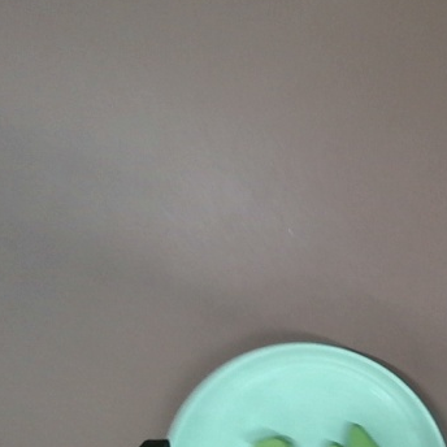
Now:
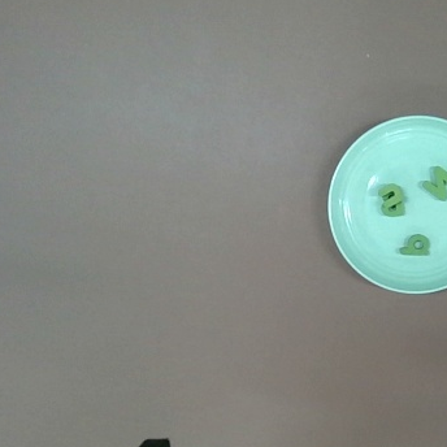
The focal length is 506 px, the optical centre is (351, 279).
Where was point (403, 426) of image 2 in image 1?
out of view
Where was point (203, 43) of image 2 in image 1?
[59, 154]
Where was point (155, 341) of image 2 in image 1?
out of view
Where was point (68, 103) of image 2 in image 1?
out of view
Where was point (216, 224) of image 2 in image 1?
[4, 417]
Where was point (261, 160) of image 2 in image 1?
[97, 342]
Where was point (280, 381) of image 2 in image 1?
out of view
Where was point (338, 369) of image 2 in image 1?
out of view
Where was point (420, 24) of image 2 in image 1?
[379, 207]
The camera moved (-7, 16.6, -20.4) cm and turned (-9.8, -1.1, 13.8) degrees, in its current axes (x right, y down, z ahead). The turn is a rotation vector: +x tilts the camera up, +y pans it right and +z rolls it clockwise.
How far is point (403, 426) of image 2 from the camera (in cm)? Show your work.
Same point in image 1: out of view, so can't triangulate
Estimated depth ≈ 64.6 cm
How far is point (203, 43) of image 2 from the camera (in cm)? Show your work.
Same point in image 1: (59, 154)
Lens distortion: small
Corrected for the turn = (59, 154) rotated by (9.8, 1.1, -13.8) degrees = (26, 137)
Disparity in x = 26 - 203 = -177 px
Pixels from centre = 26 - 351 = -325 px
Depth = (focal length · move right - pixels from centre · move ahead) / disparity = (506 · (-7) - (-325) · (-20.4)) / (-177) = (-3542 - 6630) / (-177) = -10172 / (-177) = 57.5 cm
